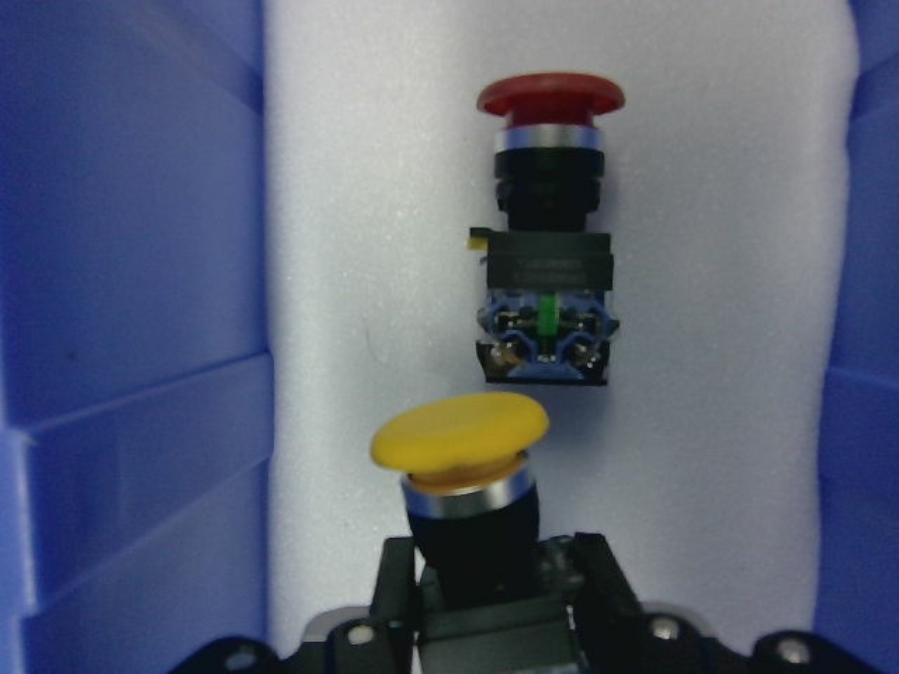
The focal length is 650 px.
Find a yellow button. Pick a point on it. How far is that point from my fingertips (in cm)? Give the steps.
Where the fingertips would meet: pixel (503, 573), depth ~ 16.0 cm
Yellow button: pixel (479, 428), depth ~ 14.3 cm
Ahead = object depth - fingertip depth = 14.3 - 16.0 = -1.7 cm
Right of the fingertips ~ -0.7 cm
Down from the fingertips ~ -3.8 cm
Straight-line distance = sqrt(ahead**2 + right**2 + down**2) = sqrt((-1.7)**2 + (-0.7)**2 + (-3.8)**2) = 4.2 cm
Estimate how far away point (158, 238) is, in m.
0.15
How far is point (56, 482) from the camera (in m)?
0.12
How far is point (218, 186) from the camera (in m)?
0.18
